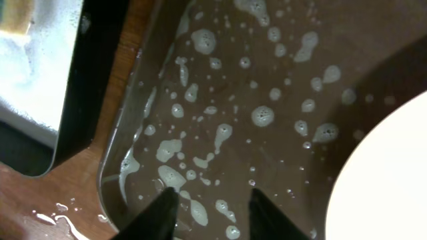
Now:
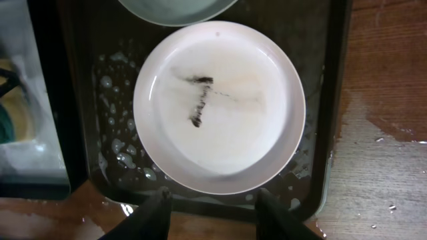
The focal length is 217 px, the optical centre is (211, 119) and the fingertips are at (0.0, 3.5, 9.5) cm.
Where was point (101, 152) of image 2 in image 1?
[134, 149]
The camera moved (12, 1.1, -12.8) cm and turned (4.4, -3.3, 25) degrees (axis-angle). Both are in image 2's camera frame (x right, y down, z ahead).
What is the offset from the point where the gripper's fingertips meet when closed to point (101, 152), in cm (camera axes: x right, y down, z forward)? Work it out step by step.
Same point in image 1: (134, 149)
Lens distortion: small
With the camera's turn undone = (134, 149) rotated by (-4.4, 3.3, -25) degrees = (169, 192)
Shift in x = 169 − 101 = 68 px
Pixels from centre = 169 − 211 = -42 px
Depth = (focal length × move right − pixels from centre × move ahead) / shift = (217 × 12 − (-42) × (-12.8)) / 68 = (2604 − 537.6) / 68 = 2066.4 / 68 = 30.4 cm
Right of the camera = (x − centre x) × depth / focal length = (101 − 211) × 30.4 / 217 = -15.4 cm
Down from the camera = (y − centre y) × depth / focal length = (152 − 119) × 30.4 / 217 = 4.6 cm
Offset = (right, down, depth) − fingertips = (-15.4, 4.6, 30.4) − (0.0, 3.5, 9.5) = (-15.4, 1.1, 20.9) cm
Between the fingers? no
